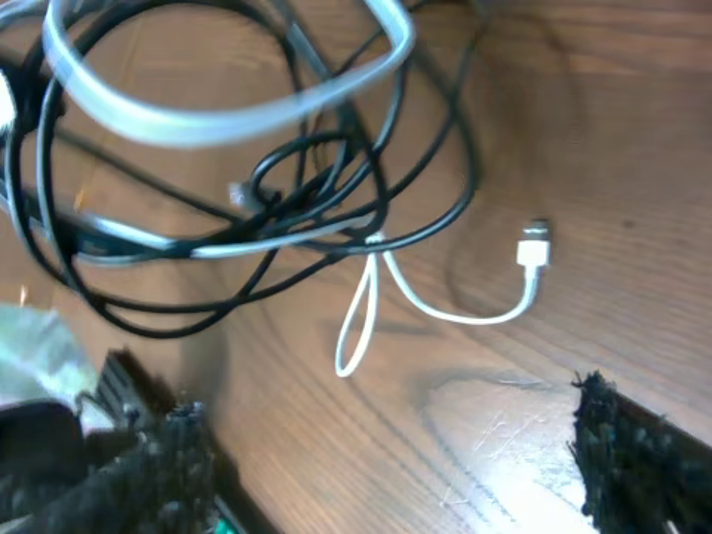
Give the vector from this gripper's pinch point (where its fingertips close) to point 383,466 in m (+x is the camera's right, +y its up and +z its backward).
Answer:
(0.015, -0.101, -0.230)

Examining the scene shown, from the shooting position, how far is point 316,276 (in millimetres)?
408

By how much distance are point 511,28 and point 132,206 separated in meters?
0.59

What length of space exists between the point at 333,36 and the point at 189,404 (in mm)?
397

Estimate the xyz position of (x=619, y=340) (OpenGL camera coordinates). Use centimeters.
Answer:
(13.5, -3.8, -24.0)

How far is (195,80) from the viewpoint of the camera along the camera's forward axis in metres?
0.66

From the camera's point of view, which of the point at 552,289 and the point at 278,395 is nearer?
the point at 552,289

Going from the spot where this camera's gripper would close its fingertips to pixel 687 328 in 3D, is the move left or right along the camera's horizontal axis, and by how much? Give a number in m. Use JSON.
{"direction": "right", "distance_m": 0.154}

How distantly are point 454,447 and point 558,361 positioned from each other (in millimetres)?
84

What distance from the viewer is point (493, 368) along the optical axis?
28.4 centimetres

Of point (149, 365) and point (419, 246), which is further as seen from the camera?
point (149, 365)

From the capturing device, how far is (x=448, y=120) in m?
0.34

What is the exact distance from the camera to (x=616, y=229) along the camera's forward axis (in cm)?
25.1

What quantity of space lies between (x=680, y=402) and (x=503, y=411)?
0.295 ft

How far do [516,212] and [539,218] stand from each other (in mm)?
15

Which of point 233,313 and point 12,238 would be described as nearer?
point 233,313

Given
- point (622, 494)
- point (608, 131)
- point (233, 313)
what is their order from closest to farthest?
point (622, 494) → point (608, 131) → point (233, 313)

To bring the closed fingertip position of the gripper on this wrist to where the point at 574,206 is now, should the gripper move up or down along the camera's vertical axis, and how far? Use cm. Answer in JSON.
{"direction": "up", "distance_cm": 6.9}

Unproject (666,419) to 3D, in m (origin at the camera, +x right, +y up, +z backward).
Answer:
(0.147, -0.072, -0.220)

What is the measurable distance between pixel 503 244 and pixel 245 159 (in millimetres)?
329

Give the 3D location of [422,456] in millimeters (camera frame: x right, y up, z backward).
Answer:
(42, -121, -306)

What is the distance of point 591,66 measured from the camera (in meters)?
0.28

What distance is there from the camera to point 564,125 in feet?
0.93

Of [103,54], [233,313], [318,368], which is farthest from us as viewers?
[103,54]

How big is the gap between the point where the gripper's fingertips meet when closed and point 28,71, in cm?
16.3

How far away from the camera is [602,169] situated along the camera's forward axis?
10.31 inches

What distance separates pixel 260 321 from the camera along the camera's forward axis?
0.45 metres
